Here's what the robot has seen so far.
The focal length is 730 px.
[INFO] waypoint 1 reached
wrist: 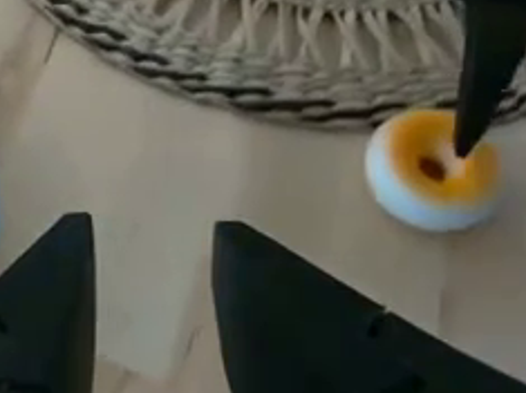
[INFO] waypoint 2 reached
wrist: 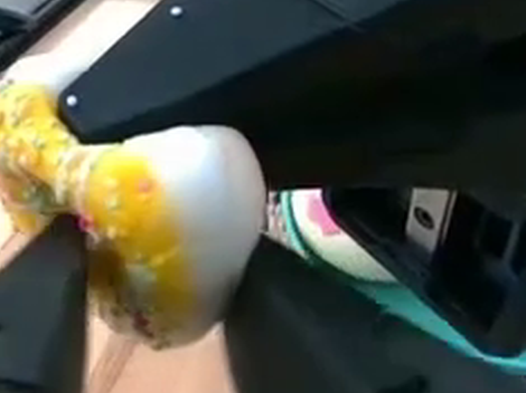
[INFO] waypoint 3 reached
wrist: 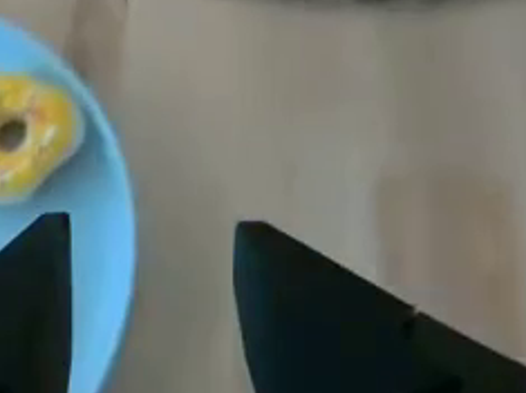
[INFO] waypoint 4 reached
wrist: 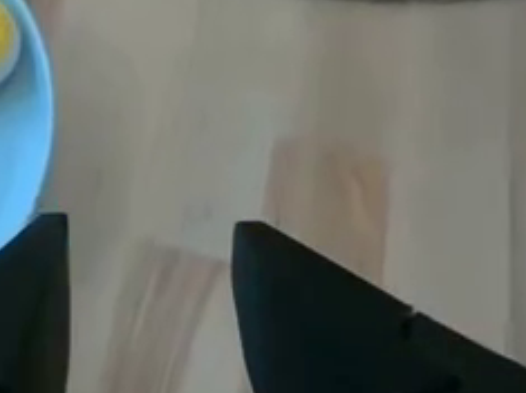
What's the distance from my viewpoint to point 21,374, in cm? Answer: 6.1
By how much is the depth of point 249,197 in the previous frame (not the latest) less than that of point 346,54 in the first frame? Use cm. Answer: 8.3
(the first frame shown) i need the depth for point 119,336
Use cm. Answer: 27.4
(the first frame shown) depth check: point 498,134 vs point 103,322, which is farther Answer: point 498,134
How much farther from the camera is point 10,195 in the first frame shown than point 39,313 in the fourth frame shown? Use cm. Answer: 21.8
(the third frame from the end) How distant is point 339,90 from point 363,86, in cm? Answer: 0.4
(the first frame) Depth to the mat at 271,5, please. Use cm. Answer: 35.5
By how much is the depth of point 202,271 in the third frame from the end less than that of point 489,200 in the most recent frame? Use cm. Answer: 21.0
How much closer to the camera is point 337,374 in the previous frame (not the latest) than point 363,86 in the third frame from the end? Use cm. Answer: 2.3
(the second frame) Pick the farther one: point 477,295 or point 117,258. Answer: point 477,295
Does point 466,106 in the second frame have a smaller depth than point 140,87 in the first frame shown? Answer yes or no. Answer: Yes
